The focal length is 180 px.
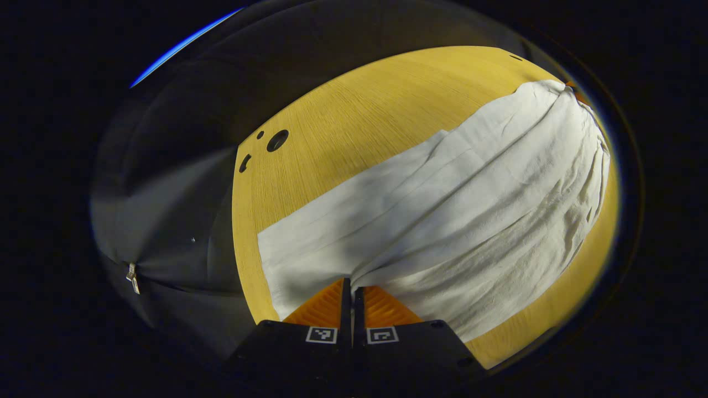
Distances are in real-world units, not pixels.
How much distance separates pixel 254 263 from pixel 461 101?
15.09 inches

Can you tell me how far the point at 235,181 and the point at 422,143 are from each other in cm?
34.3

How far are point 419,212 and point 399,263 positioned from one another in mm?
52

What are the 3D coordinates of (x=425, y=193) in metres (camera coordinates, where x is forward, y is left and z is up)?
(0.147, -0.063, 0.009)

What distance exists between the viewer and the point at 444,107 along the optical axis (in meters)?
0.184

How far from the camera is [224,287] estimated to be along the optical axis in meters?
0.359

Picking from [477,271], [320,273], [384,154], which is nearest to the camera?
[477,271]

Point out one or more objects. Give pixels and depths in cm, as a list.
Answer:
- wooden counter [343, 116]: 24.7 cm
- trousers [442, 209]: 13.1 cm

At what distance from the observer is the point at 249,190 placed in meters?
0.265

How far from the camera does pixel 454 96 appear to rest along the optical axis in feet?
0.603

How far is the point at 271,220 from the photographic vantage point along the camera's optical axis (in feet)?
0.709

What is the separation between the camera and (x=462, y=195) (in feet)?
0.423

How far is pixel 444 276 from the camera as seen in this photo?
114 millimetres

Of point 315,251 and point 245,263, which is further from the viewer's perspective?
point 245,263

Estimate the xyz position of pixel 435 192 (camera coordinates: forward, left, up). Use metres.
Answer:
(0.144, -0.073, 0.010)

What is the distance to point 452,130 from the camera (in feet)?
0.539

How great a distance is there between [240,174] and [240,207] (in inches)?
3.62

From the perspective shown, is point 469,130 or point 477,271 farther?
point 469,130
